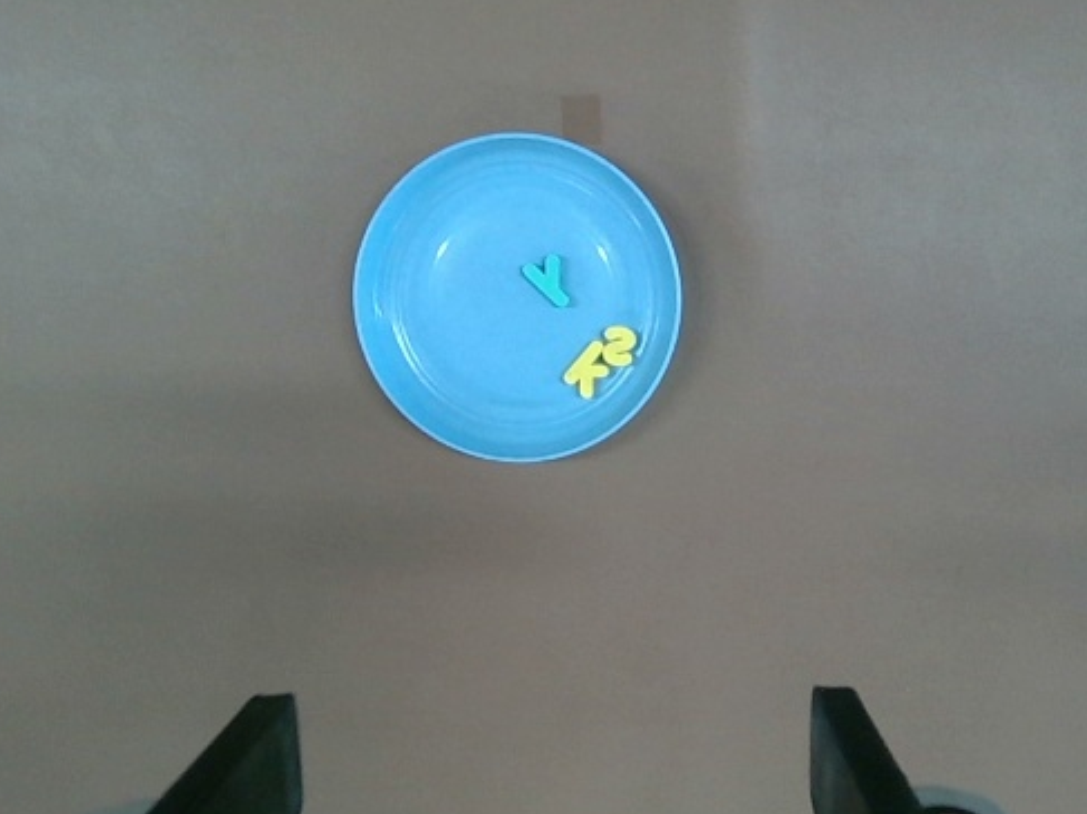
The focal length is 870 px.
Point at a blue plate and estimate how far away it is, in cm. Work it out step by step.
Location: (447, 331)
Endpoints: (400, 179), (635, 414)
Size in the image = √((635 - 400)² + (414 - 179)²) = 332 px
Physical size ≈ 19.9 cm
Distance = focal length · physical size / size in the image = 870 · 19.9 / 332 = 52.1 cm
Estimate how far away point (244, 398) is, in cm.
55.4
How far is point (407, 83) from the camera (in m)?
0.528
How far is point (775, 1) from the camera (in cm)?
52.0
